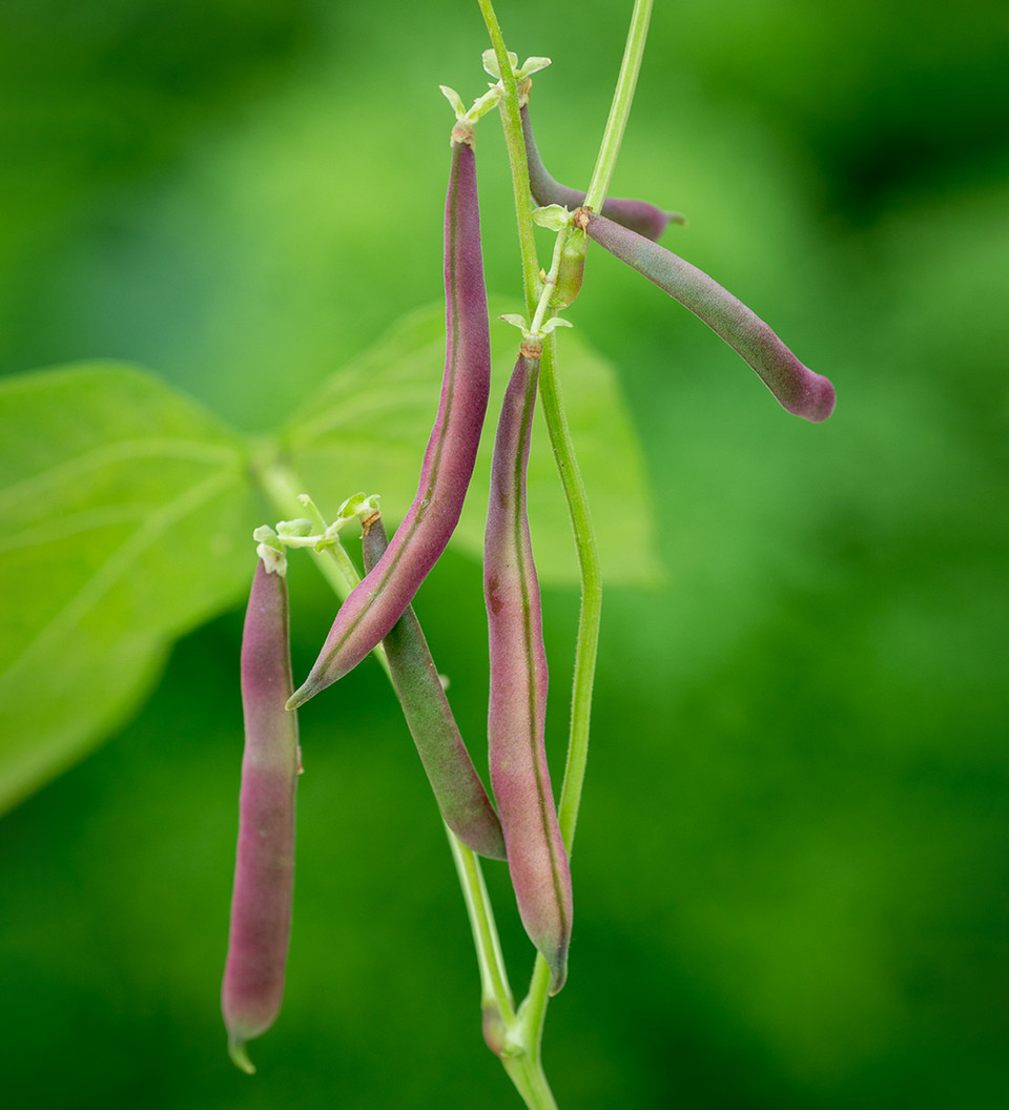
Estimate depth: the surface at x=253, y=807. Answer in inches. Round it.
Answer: I'd estimate 10 in.
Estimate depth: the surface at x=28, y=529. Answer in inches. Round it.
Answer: I'd estimate 13 in.
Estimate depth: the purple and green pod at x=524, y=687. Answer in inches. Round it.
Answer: I'd estimate 10 in.
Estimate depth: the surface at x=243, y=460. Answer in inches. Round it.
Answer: I'd estimate 14 in.
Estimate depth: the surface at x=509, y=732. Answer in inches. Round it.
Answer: I'd estimate 10 in.
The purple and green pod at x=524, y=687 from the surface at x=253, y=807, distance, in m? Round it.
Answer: My estimate is 0.05 m.
